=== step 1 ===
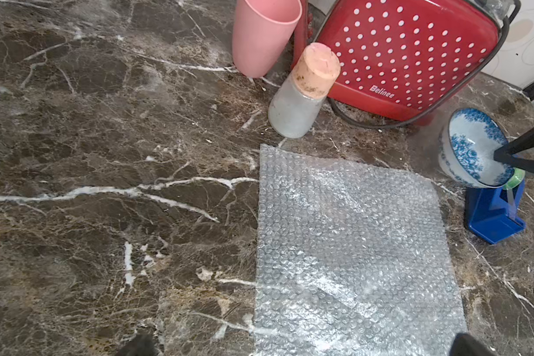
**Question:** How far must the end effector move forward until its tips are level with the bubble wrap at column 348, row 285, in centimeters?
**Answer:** 21 centimeters

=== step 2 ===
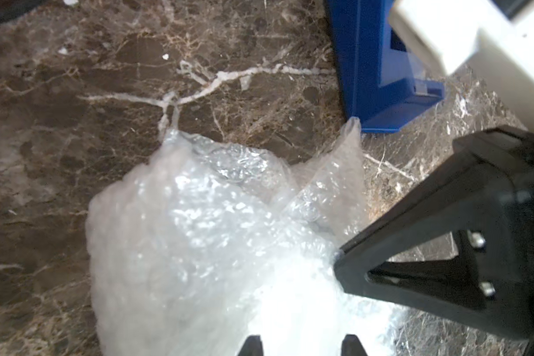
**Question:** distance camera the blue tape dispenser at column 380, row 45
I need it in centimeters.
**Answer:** 23 centimeters

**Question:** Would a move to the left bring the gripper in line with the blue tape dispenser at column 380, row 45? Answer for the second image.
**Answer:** no

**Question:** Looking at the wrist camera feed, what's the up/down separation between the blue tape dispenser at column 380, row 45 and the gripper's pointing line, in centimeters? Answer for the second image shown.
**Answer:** up by 8 centimeters

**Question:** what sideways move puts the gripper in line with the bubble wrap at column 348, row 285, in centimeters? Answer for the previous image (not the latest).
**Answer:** right by 6 centimeters

